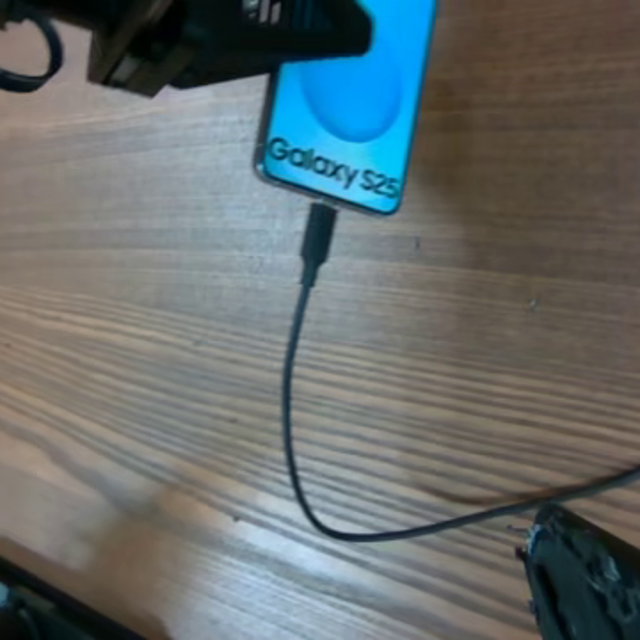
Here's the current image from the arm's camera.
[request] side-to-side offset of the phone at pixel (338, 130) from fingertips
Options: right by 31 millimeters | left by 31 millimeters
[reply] right by 31 millimeters
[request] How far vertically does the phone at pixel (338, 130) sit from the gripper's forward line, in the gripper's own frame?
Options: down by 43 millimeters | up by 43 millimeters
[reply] up by 43 millimeters
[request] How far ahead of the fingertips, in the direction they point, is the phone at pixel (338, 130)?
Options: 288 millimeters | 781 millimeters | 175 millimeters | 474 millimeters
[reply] 175 millimeters
